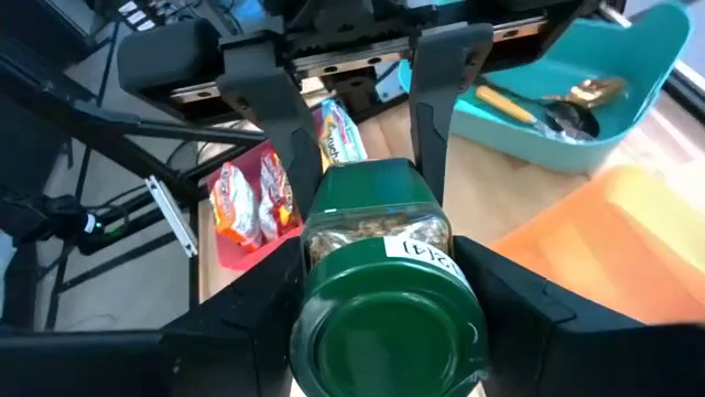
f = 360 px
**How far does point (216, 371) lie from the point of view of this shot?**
4.9 centimetres

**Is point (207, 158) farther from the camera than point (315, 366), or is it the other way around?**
point (207, 158)

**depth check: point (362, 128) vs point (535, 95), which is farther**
point (362, 128)

